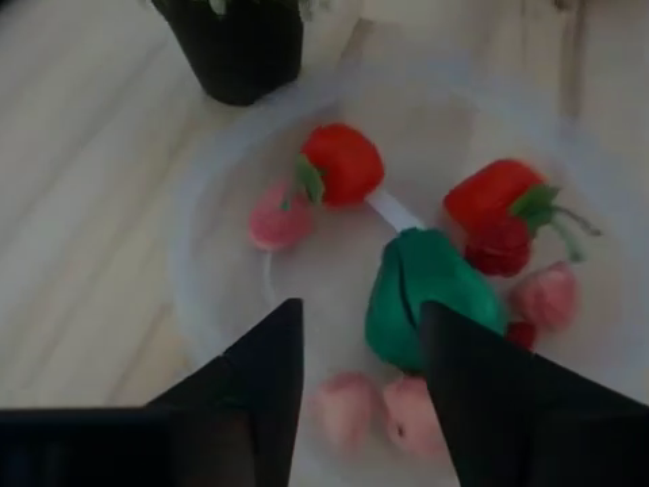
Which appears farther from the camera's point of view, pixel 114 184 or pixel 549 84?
pixel 549 84

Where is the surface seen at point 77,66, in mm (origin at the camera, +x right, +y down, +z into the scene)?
(-160, -115, 282)

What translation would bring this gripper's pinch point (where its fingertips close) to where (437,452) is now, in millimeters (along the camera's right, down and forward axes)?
(30, 53, 43)

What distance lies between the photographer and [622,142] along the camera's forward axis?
24.3 cm

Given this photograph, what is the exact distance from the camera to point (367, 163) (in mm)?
200

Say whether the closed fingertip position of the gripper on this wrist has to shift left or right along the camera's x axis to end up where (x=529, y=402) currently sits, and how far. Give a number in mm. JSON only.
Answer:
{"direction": "right", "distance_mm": 19}

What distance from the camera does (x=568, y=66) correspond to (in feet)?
0.894

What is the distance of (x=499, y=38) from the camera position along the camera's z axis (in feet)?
0.938

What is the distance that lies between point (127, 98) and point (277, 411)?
0.834 ft

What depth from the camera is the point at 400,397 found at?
0.157 meters

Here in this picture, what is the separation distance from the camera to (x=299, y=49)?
0.255 meters

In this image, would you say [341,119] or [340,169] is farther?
[341,119]

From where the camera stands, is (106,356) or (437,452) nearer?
(437,452)

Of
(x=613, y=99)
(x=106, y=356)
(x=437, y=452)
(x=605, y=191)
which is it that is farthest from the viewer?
(x=613, y=99)

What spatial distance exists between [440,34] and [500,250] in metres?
0.187

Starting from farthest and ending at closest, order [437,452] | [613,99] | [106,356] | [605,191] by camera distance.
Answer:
[613,99]
[605,191]
[106,356]
[437,452]

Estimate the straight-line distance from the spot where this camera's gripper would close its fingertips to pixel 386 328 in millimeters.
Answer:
48

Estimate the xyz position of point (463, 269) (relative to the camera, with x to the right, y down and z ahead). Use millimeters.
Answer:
(49, 9, 154)

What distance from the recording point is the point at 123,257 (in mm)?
214

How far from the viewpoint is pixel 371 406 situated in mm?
159

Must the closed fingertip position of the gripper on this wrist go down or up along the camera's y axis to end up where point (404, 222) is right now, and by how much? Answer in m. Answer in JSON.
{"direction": "up", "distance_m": 0.030}

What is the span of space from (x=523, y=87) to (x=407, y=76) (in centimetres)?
7.0

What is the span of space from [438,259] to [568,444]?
0.107 meters

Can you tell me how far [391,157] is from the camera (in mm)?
239

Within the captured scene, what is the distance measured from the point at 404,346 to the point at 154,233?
139 mm

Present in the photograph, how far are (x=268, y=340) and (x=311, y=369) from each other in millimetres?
110

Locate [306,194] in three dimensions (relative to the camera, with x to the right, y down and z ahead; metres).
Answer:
(-0.008, -0.022, 0.199)
